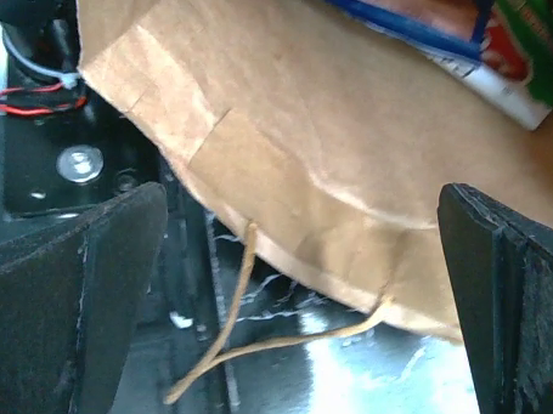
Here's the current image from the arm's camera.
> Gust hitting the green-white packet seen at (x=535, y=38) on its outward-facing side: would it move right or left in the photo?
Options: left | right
left
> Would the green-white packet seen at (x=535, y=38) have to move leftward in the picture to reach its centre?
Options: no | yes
yes
